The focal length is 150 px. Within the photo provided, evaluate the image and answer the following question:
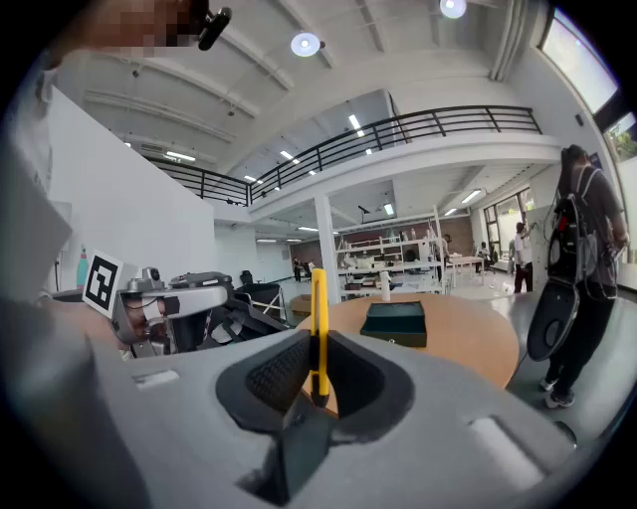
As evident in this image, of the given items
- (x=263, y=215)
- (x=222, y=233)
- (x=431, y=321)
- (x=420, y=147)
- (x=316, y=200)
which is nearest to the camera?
(x=431, y=321)

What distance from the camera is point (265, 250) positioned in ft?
18.426

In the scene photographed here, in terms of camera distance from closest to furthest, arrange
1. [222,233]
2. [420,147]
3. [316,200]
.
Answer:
[420,147] → [316,200] → [222,233]

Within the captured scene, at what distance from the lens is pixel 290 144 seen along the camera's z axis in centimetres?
516.6

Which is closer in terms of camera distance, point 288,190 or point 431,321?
point 431,321

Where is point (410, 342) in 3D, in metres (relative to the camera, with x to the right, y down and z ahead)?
(0.321, 0.315, 0.443)

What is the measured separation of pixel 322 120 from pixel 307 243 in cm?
448.2

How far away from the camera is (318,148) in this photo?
3.020 m

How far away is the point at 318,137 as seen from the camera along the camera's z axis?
497.7 centimetres

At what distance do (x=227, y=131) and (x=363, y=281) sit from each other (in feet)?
21.130

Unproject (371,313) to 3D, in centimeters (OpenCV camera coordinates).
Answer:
(23.1, 26.8, 63.2)

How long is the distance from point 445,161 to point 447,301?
2.478 meters

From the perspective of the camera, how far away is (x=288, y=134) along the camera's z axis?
15.228 ft

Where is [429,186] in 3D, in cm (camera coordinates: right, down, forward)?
(275.9, -172.0, 312.9)

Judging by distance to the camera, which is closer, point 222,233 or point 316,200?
point 316,200

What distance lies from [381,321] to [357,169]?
106.89 inches

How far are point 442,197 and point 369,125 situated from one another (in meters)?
3.206

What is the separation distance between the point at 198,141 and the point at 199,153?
495mm

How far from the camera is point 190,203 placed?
1.547 meters

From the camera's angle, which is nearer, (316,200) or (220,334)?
(220,334)

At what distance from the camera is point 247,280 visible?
480.0cm

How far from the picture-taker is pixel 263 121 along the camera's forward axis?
3690mm

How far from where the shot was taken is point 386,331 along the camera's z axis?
57.6cm
